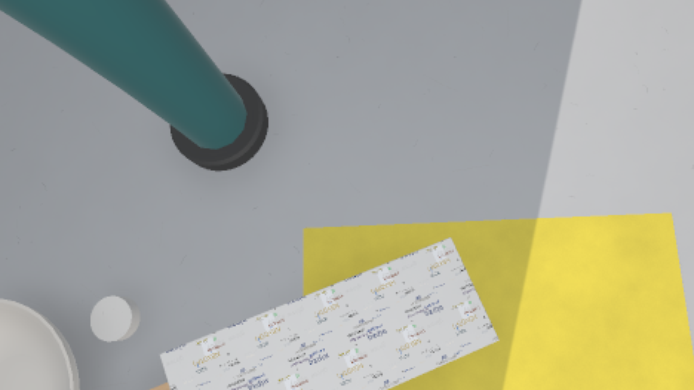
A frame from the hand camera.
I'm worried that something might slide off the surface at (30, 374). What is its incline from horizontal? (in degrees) 0°.
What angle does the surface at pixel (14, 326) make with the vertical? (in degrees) 54°.
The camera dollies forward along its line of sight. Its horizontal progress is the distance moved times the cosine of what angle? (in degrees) 75°.
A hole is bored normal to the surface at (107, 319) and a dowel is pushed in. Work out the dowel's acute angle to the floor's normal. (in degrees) 0°.
